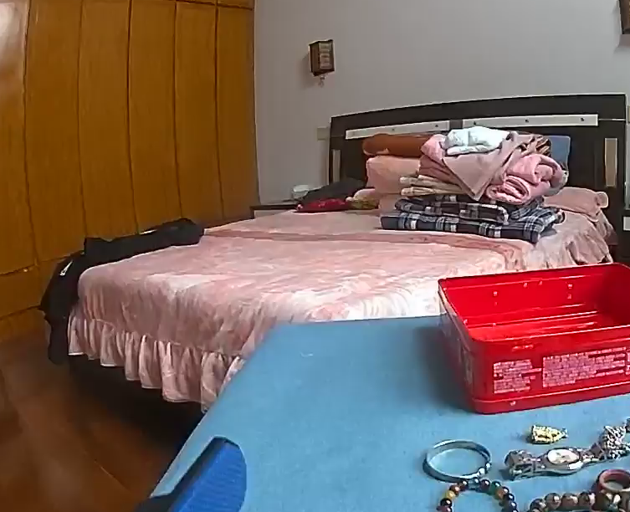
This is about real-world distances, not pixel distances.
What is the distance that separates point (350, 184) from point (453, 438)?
2.743 m

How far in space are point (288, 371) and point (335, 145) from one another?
10.250 feet

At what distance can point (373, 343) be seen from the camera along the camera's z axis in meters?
0.620

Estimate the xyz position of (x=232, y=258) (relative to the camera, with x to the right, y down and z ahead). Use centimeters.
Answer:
(-25.8, 0.6, 158.2)

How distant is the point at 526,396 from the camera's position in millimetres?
400

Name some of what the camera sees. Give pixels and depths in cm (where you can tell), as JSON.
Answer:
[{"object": "blue-covered table", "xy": [330, 490], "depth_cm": 33.7}, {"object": "silver bangle", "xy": [456, 458]}, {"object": "wooden wardrobe", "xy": [105, 122], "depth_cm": 319.0}, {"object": "pink bed", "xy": [305, 273]}, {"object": "wristwatch", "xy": [552, 461], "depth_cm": 31.2}, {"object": "open red tin box", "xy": [577, 340], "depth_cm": 38.6}]

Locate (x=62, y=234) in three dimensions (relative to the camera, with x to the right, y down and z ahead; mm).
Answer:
(-1650, -166, 3033)

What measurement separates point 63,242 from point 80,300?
4.876ft

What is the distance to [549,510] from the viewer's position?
0.270m

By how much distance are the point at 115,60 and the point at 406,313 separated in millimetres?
3049

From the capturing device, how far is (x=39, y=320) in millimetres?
2918

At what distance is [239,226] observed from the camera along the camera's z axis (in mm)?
2489

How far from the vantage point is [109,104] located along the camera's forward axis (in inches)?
125.81

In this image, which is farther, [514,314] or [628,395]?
[514,314]

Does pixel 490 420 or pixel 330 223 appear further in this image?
pixel 330 223

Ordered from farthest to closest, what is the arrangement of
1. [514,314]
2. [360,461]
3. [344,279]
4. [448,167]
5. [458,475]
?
[448,167] → [344,279] → [514,314] → [360,461] → [458,475]

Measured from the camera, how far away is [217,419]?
471 mm

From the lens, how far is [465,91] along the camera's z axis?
9.325 feet
